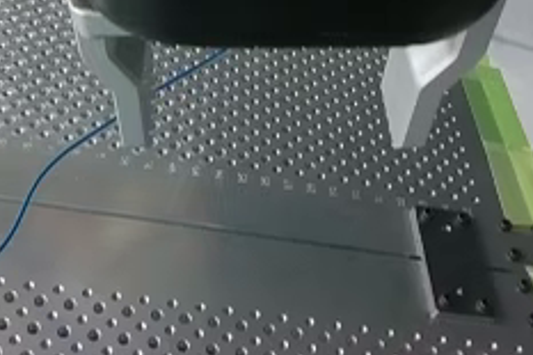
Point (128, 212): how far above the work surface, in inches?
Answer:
It's 0 inches up.
